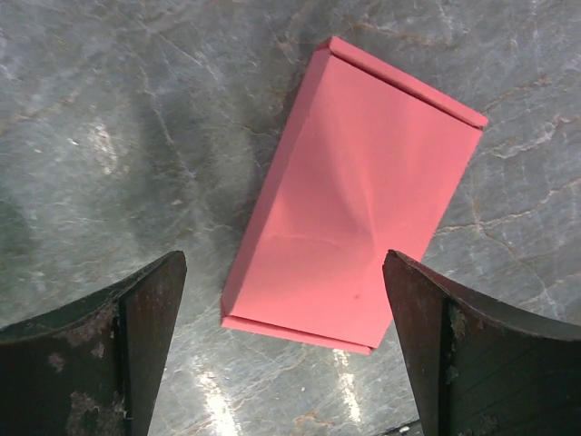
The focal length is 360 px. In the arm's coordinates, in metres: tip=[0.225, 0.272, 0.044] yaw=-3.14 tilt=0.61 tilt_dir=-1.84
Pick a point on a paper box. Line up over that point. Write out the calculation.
Paper box: at (376, 147)
Spot straight below the gripper: (281, 257)
Gap right in the image ~ 0.040 m
Gap up in the image ~ 0.046 m
Image right, in the arm's axes = (cos(yaw), sin(yaw)) = (cos(-3.14), sin(-3.14)) = (-1.000, -0.002)
Image up, in the arm's axes = (-sin(yaw), cos(yaw)) = (0.002, -1.000)
Move = gap right * image right + gap up * image up = 0.040 * (-1.000, -0.002) + 0.046 * (0.002, -1.000) = (-0.040, -0.046) m
Target = tip + move = (0.225, 0.272) + (-0.040, -0.046) = (0.185, 0.226) m
Distance to move = sqrt((-0.040)**2 + (-0.046)**2) = 0.061 m
Lined up before the move (within 0.02 m)? 0.061 >= 0.02, so no
